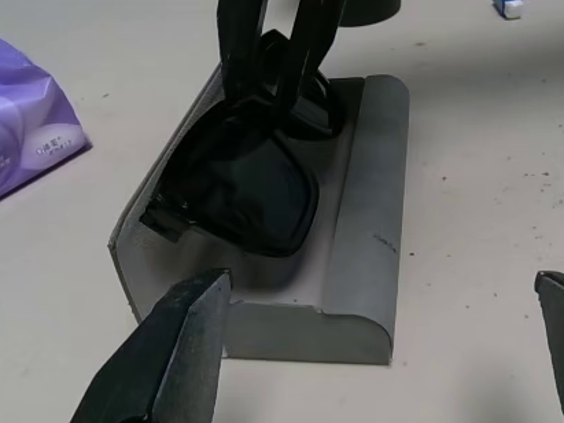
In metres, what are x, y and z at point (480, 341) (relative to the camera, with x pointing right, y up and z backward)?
(0.067, -0.043, -0.173)

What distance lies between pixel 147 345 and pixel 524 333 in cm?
13.3

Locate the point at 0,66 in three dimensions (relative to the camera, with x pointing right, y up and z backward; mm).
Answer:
(-142, 74, -288)

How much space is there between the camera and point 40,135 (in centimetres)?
29.9

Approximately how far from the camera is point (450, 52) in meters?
0.340

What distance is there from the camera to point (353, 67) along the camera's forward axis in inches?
13.73

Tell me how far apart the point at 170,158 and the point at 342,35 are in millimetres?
250

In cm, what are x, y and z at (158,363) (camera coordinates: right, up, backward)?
(-1.9, -2.4, -8.6)

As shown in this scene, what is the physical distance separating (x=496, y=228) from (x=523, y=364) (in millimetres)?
65

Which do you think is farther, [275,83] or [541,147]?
[541,147]

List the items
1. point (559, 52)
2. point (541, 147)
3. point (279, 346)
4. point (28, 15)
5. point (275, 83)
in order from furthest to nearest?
point (28, 15)
point (559, 52)
point (541, 147)
point (275, 83)
point (279, 346)

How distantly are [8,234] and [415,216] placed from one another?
0.648 ft

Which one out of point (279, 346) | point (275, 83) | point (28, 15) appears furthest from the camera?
point (28, 15)

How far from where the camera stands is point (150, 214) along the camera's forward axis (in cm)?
17.0

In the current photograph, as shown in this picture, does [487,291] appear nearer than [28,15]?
Yes

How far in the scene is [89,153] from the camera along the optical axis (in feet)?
1.063

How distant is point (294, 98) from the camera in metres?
0.208

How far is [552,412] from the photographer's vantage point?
0.149m

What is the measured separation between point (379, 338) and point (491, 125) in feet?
0.503

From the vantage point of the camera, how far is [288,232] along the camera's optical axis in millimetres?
183

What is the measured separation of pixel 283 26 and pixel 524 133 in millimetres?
233

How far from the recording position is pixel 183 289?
4.22 inches

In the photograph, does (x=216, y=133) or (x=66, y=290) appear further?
(x=66, y=290)
